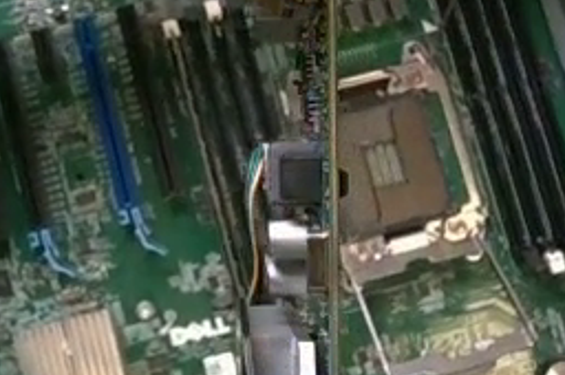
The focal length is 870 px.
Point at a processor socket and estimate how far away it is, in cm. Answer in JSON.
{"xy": [402, 208], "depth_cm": 39.0}
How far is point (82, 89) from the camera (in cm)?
40.3
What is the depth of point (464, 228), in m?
0.387
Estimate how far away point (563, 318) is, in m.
0.384
